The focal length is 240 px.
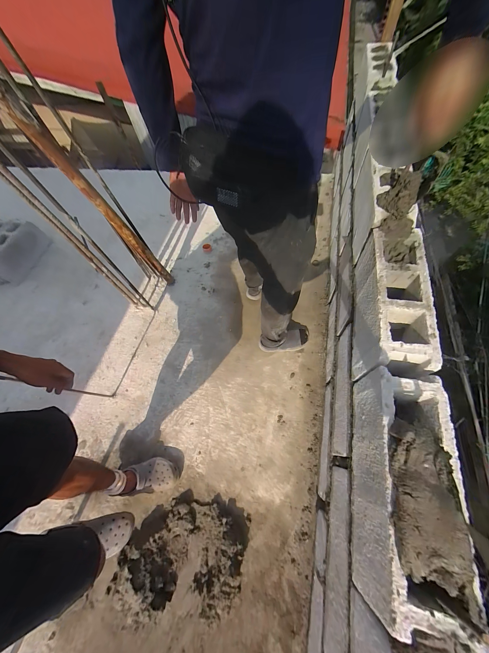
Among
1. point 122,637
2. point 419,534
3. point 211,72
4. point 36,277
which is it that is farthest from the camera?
point 36,277

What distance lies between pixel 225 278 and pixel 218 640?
57.17 inches

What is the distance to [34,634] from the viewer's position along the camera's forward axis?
2.593 ft

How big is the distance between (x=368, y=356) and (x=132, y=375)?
1061 mm

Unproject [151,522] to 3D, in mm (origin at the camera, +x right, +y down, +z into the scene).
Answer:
(-359, 752, 909)

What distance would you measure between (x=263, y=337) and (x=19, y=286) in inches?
62.35

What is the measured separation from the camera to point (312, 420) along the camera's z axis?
3.314ft

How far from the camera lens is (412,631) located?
1.086 feet

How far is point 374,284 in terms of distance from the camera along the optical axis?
599mm

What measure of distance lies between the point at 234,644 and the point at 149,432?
73.0 cm

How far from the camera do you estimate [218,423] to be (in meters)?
1.051

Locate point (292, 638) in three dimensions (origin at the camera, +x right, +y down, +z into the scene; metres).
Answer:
(0.149, 0.970, 0.737)

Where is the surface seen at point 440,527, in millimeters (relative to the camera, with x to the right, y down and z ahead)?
(275, 282, 333)

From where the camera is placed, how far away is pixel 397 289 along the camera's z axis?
64.4 centimetres

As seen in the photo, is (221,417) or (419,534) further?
(221,417)

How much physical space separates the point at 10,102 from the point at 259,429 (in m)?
1.309

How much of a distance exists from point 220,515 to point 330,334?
834mm

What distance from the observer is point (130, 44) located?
18.26 inches

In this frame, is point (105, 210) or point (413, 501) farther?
point (105, 210)

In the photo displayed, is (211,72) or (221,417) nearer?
(211,72)

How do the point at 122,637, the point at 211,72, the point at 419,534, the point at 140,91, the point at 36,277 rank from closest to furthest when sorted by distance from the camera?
1. the point at 419,534
2. the point at 211,72
3. the point at 140,91
4. the point at 122,637
5. the point at 36,277

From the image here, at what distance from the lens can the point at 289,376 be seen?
43.51 inches

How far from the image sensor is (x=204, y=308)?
52.13 inches
